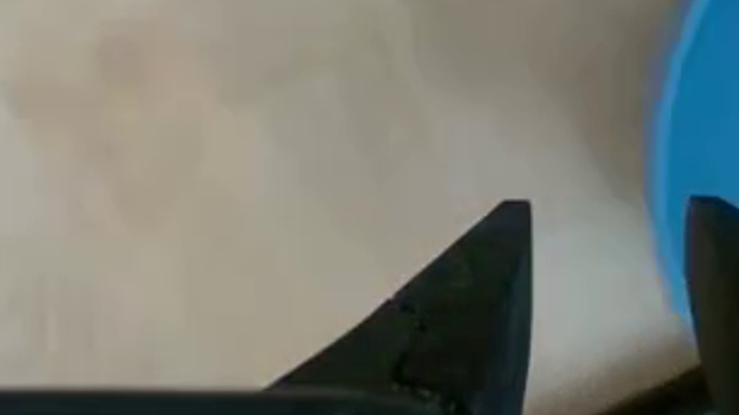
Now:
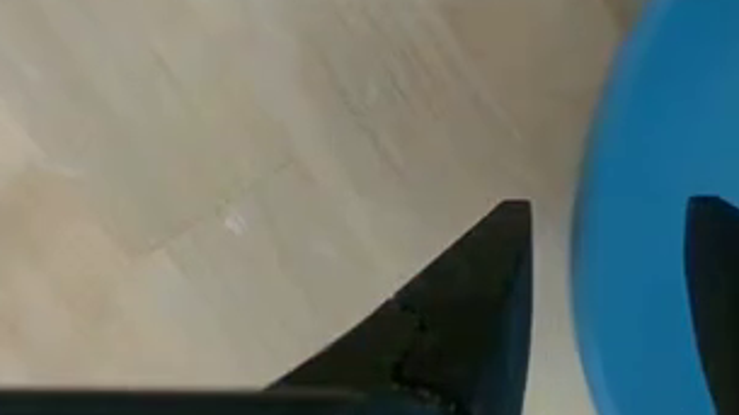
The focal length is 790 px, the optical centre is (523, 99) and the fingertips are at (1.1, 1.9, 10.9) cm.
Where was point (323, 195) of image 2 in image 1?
[400, 73]
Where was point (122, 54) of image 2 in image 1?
out of view
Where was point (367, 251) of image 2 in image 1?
[432, 128]
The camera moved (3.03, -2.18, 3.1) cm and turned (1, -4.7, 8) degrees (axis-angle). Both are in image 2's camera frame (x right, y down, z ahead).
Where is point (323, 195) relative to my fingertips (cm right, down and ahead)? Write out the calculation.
In image 1: (400, 73)
Lens distortion: small
Corrected for the turn = (400, 73) rotated by (-1, 4.7, -8) degrees = (464, 100)
Shift in x = 464 - 323 = 141 px
Pixels from centre = 464 - 523 = -59 px
Depth = (focal length * move right - pixels from centre * move ahead) / shift = (790 * 3.03 - (-59) * 3.1) / 141 = (2393.7 - (-182.9)) / 141 = 2576.6 / 141 = 18.3 cm
Right of the camera = (x - centre x) * depth / focal length = (323 - 523) * 18.3 / 790 = -4.6 cm
Down from the camera = (y - centre y) * depth / focal length = (195 - 99) * 18.3 / 790 = 2.2 cm
Offset = (right, down, depth) - fingertips = (-4.6, 2.2, 18.3) - (1.1, 1.9, 10.9) = (-5.7, 0.3, 7.4) cm
Between the fingers? no
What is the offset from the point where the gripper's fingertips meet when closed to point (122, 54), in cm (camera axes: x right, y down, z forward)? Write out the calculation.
In image 1: out of view, so can't triangulate
Depth by eye: about 17.5 cm
Right of the camera = (x - centre x) * depth / focal length = (122 - 523) * 17.5 / 790 = -8.9 cm
Down from the camera = (y - centre y) * depth / focal length = (54 - 99) * 17.5 / 790 = -1.0 cm
Offset = (right, down, depth) - fingertips = (-8.9, -1.0, 17.5) - (1.1, 1.9, 10.9) = (-10.0, -2.9, 6.6) cm
Between the fingers? no
